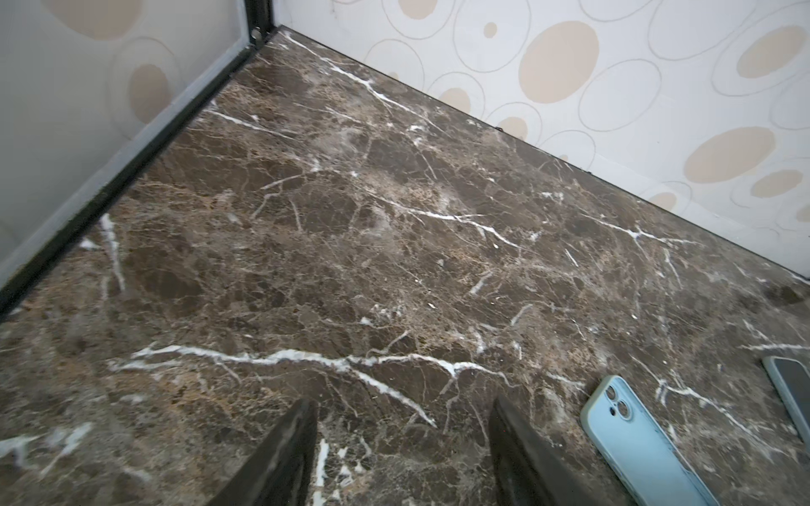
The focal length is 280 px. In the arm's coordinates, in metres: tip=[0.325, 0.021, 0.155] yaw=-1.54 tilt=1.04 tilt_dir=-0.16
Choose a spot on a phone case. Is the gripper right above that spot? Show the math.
Phone case: at (637, 448)
Where the gripper would land: (339, 428)
Error right in the image ≈ 0.296 m
Error up in the image ≈ -0.018 m
Image right, in the arm's axes = (cos(yaw), sin(yaw)) = (cos(-1.54), sin(-1.54)) = (0.031, -1.000)
Image up, in the arm's axes = (-sin(yaw), cos(yaw)) = (1.000, 0.031)
Move = error right × image right + error up × image up = 0.296 × (0.031, -1.000) + (-0.018) × (1.000, 0.031) = (-0.009, -0.297) m
New position = tip + move = (0.325, 0.021) + (-0.009, -0.297) = (0.316, -0.276) m
Length of the move = √((-0.009)² + (-0.297)²) = 0.297 m
Lined up (within 0.02 m)? 0.297 ≥ 0.02, so no
